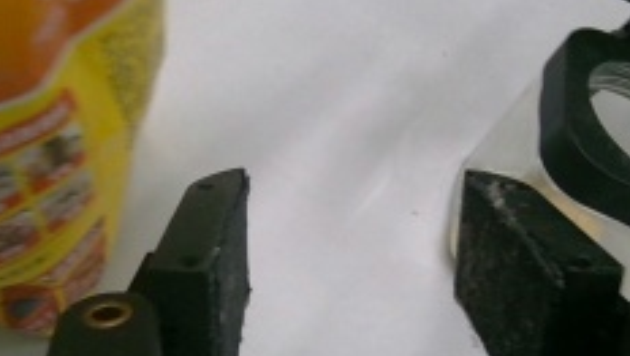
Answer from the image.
I need the actual distance from the spot at pixel (207, 278) to the spot at pixel (389, 142), not the on-screen one. (in millimeters) 202mm.
ok so the spot at pixel (373, 324) and the spot at pixel (389, 142), which one is further away from the camera in this shot The spot at pixel (389, 142).
Given 90mm, is the spot at pixel (343, 313) nearer the camera than that? True or false? False.
Distance of the spot at pixel (96, 324) from the lens, in millimeters? 69mm.
Camera distance of the spot at pixel (207, 278), in millimeters? 77mm.
Determine the distance from the spot at pixel (373, 324) to the spot at pixel (96, 324). (in millimeters) 159mm.
How far apart are the spot at pixel (348, 240) and the spot at pixel (343, 313) in real space, point to point, in millimeters? 32mm.
